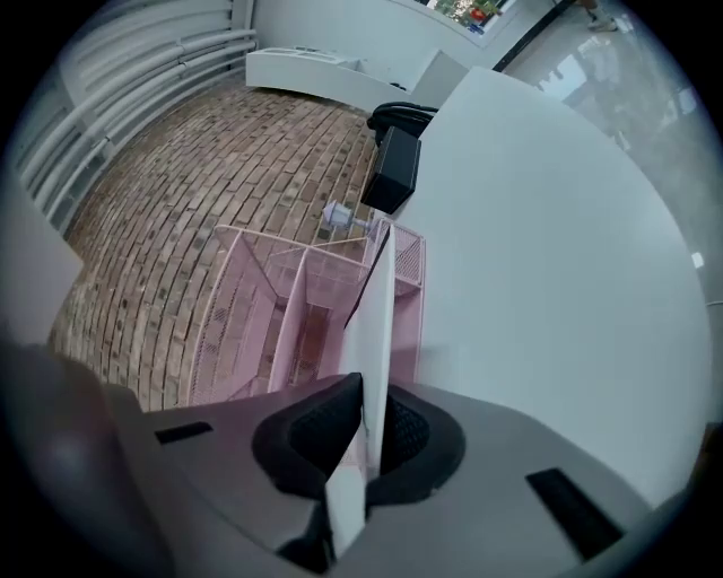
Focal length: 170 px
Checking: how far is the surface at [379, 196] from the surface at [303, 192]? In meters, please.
~0.384 meters

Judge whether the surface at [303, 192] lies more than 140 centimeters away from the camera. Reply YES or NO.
NO

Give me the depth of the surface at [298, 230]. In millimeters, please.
I'd say 563 millimeters.

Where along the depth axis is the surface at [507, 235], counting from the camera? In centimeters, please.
I'd estimate 12.6 centimeters.

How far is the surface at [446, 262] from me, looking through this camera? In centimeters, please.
Somewhere near 20.1 centimeters.

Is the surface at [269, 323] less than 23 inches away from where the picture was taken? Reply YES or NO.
YES

